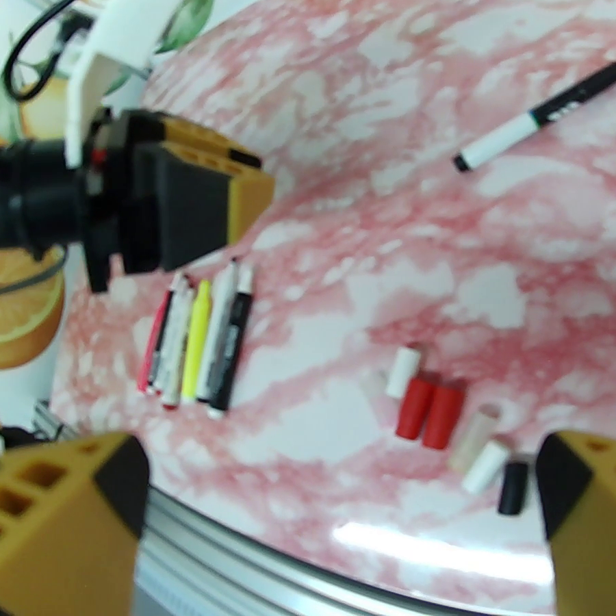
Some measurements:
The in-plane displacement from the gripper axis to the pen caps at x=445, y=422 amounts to 2.2 inches to the right and 4.6 inches down.
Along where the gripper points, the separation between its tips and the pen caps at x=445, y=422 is 4.5 inches.
